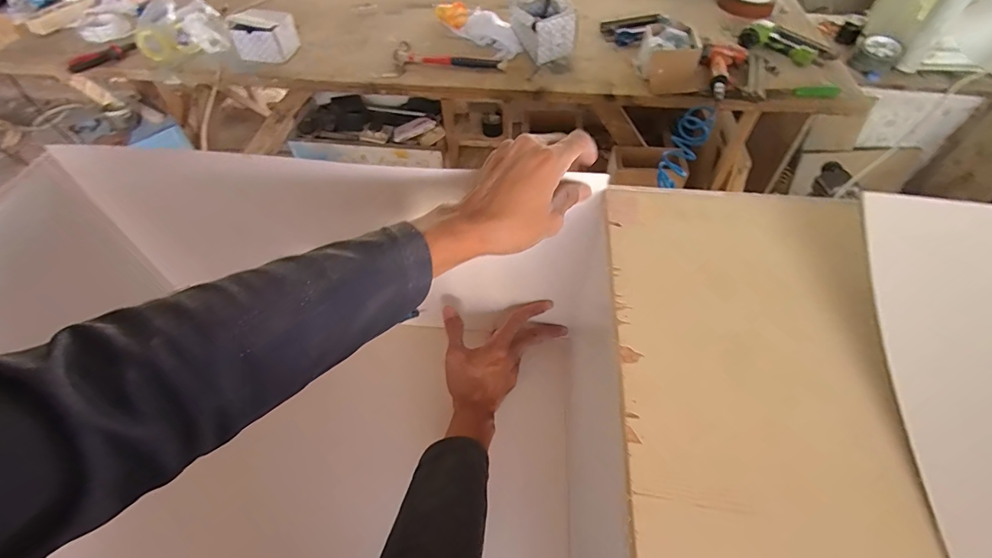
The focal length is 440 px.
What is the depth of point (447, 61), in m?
1.210
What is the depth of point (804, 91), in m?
1.086
